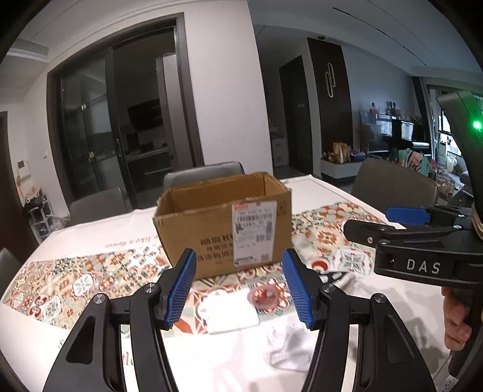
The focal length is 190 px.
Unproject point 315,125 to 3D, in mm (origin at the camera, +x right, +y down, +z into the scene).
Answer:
(1148, -1213, 2470)

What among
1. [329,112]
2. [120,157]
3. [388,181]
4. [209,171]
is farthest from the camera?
[329,112]

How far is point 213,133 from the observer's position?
4.678 ft

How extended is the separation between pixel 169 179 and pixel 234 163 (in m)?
0.294

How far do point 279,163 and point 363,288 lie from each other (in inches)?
143.45

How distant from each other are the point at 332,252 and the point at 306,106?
2884 mm

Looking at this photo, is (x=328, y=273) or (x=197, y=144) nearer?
(x=328, y=273)

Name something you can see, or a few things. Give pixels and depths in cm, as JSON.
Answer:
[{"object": "white face mask", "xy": [291, 346], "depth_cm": 19.6}, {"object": "open cardboard box", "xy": [223, 223], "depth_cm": 29.6}, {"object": "white folded cloth", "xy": [230, 314], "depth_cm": 26.1}, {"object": "pink scrunchie", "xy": [266, 296], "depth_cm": 28.5}]

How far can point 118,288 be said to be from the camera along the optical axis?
322 millimetres

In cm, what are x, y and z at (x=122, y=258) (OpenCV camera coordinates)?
(-32.5, 14.7, 42.6)

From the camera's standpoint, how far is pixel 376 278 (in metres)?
0.261

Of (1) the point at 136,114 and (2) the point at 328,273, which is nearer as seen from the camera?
(2) the point at 328,273

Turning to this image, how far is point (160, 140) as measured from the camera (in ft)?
10.606

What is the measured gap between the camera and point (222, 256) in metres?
0.324

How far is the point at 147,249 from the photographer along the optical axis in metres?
0.458

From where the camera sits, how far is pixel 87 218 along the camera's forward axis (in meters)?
0.694

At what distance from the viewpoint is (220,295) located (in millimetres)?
304

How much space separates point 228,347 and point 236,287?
0.120 metres
